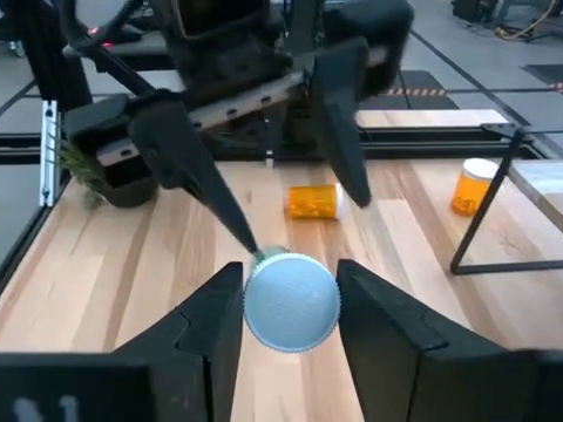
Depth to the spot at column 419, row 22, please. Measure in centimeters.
439.5 centimeters.
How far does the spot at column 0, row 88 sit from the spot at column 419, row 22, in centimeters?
422.5 centimeters.
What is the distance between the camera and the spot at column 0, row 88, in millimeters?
2739 millimeters.
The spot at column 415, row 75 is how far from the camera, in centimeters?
321.6 centimeters.
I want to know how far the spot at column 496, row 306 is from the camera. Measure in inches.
16.5 inches.
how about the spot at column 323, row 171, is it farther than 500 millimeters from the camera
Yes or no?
Yes.
